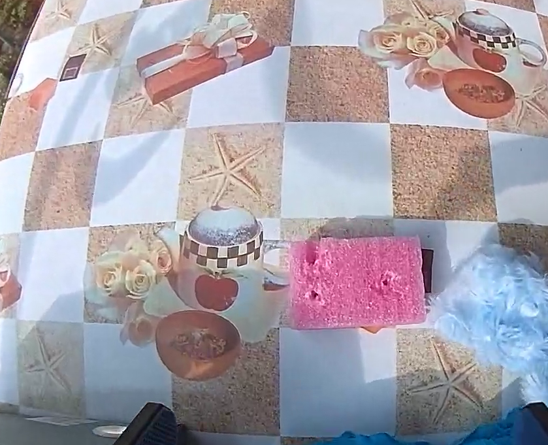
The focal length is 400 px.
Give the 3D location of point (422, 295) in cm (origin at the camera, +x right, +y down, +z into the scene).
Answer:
(7.5, 3.6, 19.1)

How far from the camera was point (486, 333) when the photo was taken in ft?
0.55

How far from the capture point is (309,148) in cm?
24.2

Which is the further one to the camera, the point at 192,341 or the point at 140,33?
the point at 140,33

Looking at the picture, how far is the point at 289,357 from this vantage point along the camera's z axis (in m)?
0.21

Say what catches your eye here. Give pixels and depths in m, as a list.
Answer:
- table (341, 17): 0.266 m
- blue furry cloth (543, 330): 0.154 m
- pink sponge (357, 283): 0.196 m

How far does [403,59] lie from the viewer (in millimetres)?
251

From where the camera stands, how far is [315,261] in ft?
0.68

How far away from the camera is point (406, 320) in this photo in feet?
0.62

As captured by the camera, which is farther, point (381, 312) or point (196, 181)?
point (196, 181)

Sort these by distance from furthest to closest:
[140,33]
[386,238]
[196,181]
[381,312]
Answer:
[140,33]
[196,181]
[386,238]
[381,312]

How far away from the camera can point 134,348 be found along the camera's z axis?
8.94 inches

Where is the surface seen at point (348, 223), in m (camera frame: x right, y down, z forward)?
(0.042, 0.000, 0.227)

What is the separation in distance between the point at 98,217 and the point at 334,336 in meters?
0.17

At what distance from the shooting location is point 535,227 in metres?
0.21

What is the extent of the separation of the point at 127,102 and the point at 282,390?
22.1 cm

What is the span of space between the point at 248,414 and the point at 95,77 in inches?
10.55

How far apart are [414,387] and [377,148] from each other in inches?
5.60
